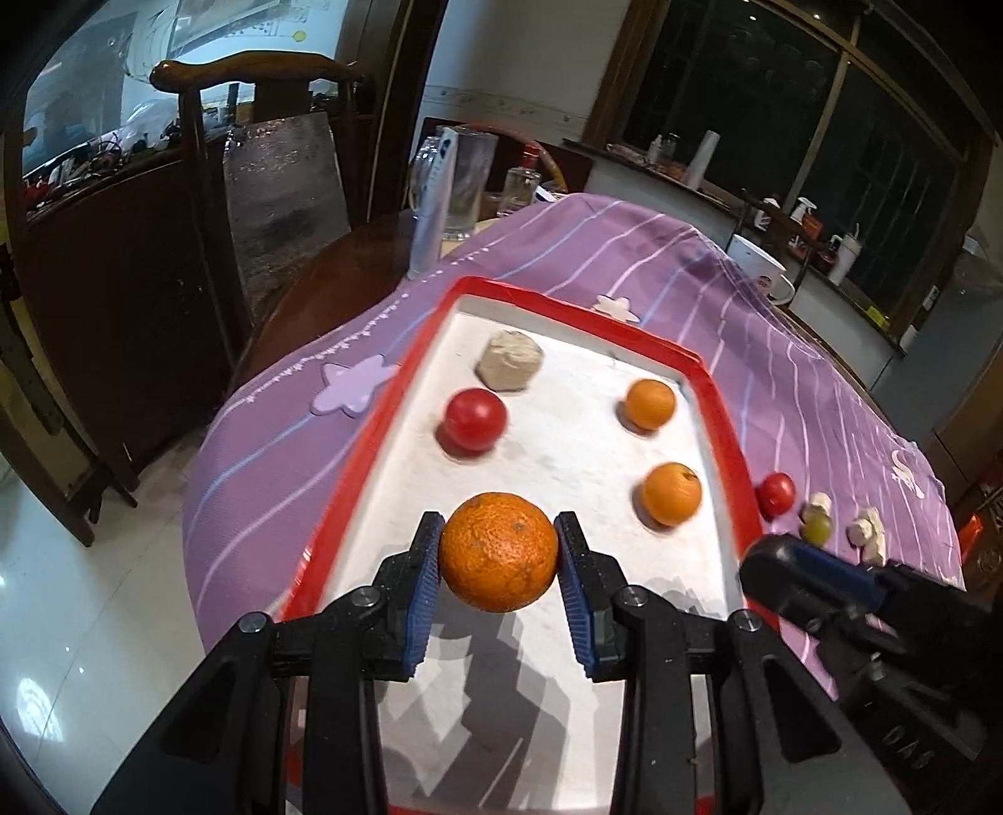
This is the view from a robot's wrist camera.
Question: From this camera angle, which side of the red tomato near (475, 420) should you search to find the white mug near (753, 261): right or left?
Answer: right

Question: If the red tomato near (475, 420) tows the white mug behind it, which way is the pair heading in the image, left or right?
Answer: left

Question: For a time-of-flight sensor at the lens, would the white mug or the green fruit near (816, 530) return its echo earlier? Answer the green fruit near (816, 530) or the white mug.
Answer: the green fruit

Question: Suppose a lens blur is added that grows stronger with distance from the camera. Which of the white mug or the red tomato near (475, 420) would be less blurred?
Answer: the red tomato

